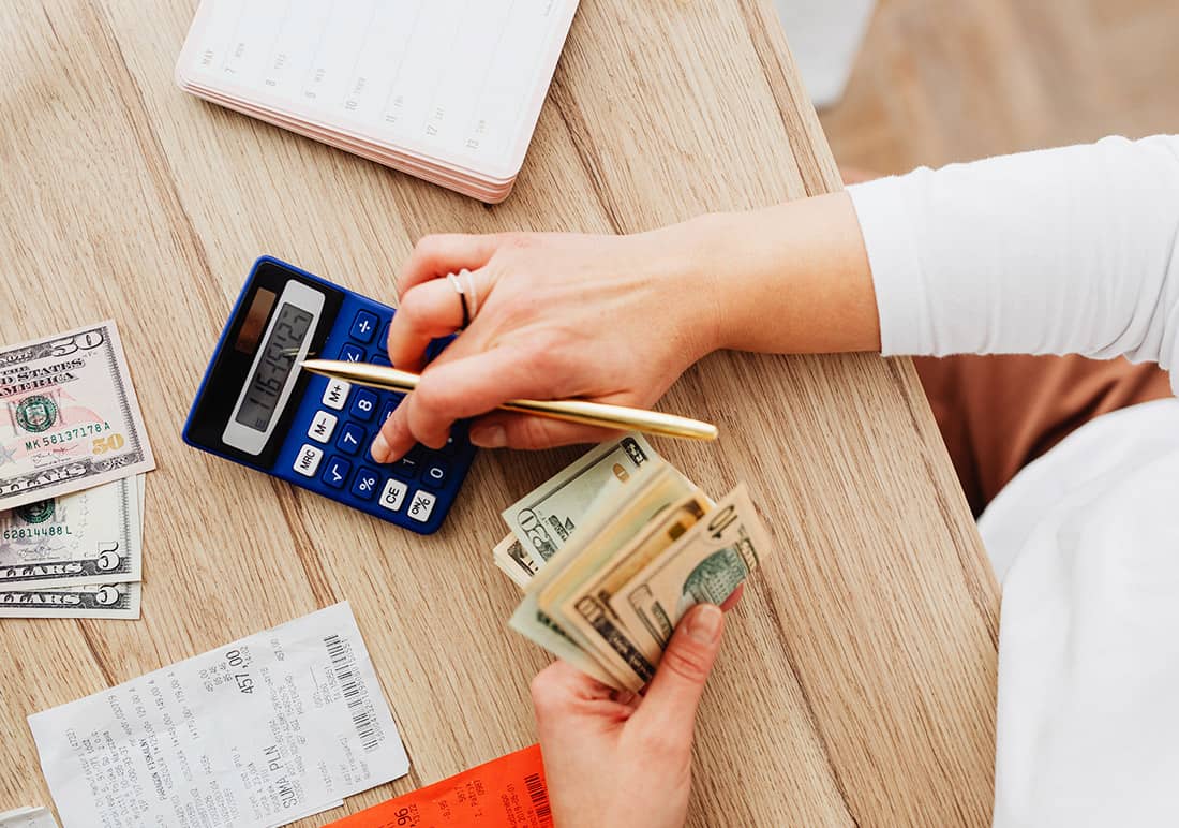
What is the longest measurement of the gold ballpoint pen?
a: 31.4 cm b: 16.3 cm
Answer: b: 16.3 cm
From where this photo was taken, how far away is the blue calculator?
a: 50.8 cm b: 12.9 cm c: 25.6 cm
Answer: a: 50.8 cm
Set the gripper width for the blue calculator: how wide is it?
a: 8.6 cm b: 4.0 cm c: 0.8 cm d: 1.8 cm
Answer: a: 8.6 cm
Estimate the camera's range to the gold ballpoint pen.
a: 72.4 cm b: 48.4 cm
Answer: b: 48.4 cm
